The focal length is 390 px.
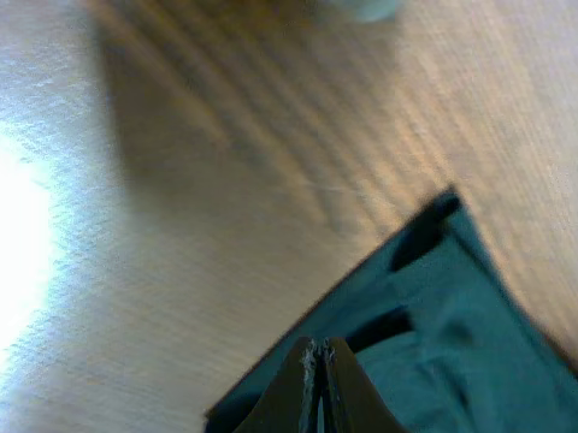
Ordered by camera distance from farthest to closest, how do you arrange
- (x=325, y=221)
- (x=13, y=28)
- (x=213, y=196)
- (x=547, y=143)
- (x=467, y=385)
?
1. (x=467, y=385)
2. (x=547, y=143)
3. (x=325, y=221)
4. (x=213, y=196)
5. (x=13, y=28)

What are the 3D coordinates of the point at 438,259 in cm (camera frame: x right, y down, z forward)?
(9.2, 2.6, 23.2)

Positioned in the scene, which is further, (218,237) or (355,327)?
(355,327)

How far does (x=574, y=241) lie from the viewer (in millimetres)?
302

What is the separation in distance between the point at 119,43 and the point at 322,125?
0.271ft

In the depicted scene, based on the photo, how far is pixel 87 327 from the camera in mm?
158

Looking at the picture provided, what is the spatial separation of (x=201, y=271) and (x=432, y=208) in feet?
0.433

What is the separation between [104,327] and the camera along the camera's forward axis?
0.529ft

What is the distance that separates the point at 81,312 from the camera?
15.5 cm

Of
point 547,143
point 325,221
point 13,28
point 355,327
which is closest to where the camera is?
point 13,28

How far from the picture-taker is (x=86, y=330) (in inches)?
6.24

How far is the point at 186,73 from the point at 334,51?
2.45 inches

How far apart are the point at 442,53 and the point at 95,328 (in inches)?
7.82

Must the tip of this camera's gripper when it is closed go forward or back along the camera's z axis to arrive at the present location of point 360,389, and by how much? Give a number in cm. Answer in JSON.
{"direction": "back", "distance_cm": 3.0}

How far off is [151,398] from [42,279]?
7.4cm

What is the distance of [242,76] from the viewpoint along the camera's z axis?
15.2cm

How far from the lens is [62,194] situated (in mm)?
140

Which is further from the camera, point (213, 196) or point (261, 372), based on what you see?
point (261, 372)

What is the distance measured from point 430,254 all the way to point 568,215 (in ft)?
0.482

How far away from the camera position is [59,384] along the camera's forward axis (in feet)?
0.529

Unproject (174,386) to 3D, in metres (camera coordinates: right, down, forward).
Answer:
(-0.053, 0.079, 0.184)

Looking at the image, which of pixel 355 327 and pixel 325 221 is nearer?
pixel 325 221

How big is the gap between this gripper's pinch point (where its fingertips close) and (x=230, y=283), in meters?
0.090

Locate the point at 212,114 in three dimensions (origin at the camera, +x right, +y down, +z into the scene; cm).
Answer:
(-2.9, -3.9, 15.2)

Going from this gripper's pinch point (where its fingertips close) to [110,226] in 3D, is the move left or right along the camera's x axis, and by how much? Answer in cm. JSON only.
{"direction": "left", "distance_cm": 7.3}

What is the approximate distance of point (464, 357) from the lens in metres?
0.268

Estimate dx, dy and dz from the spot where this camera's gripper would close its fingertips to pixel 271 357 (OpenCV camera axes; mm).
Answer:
(-16, 39, 108)
